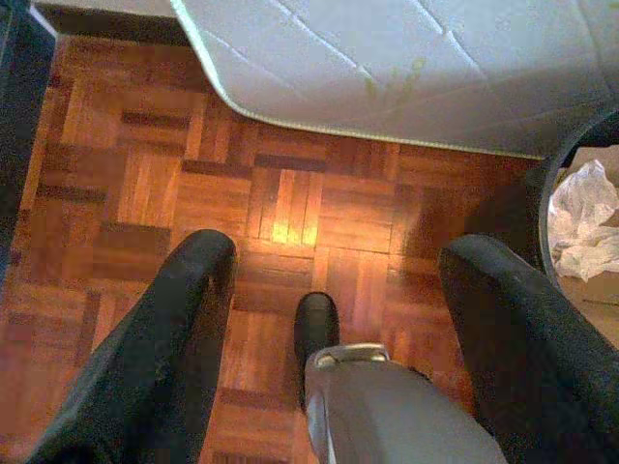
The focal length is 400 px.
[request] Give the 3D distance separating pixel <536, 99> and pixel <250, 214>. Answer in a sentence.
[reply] Going straight from pixel <536, 99> to pixel <250, 214> covers 44.7 cm.
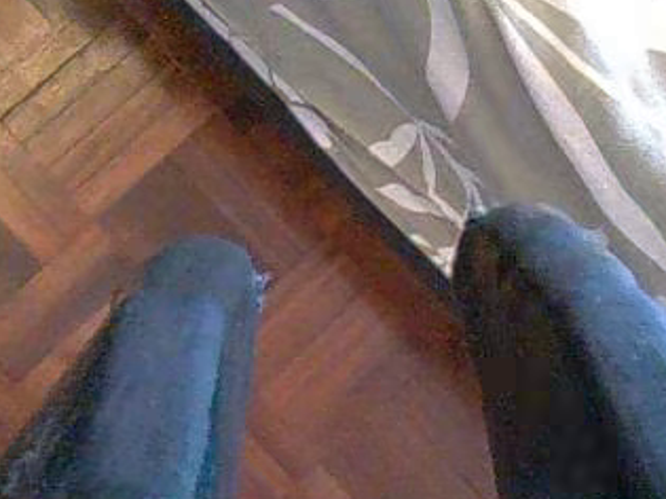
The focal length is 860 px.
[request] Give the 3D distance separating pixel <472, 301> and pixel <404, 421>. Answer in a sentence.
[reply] Going straight from pixel <472, 301> to pixel <404, 421> covers 62.3 cm.
